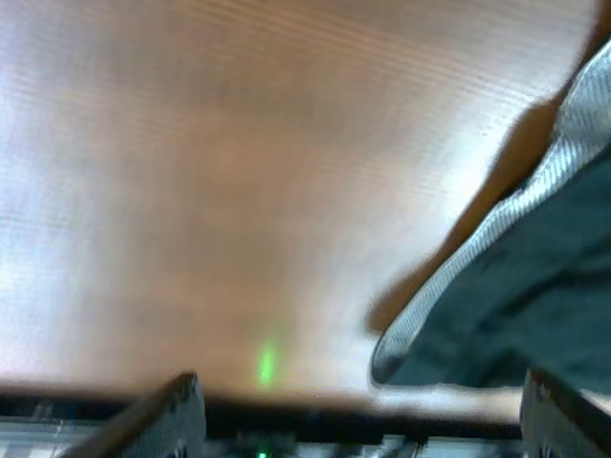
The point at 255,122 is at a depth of 16.9 centimetres.
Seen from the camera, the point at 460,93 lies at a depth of 15.6 centimetres.
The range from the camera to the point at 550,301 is 24.0 centimetres.
